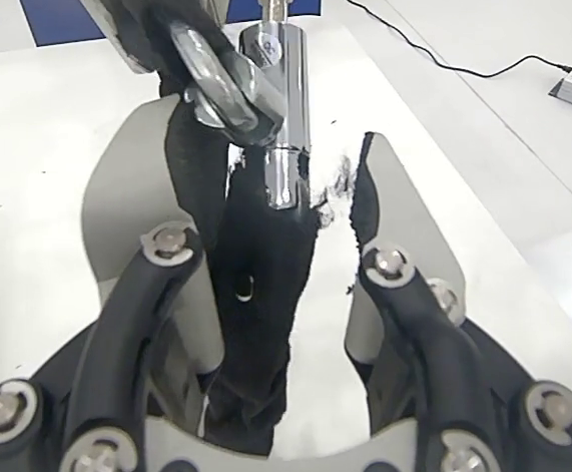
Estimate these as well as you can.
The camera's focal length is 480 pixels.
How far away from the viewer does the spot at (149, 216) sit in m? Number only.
0.093
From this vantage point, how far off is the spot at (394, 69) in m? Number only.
1.611
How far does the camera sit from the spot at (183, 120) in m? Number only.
0.111
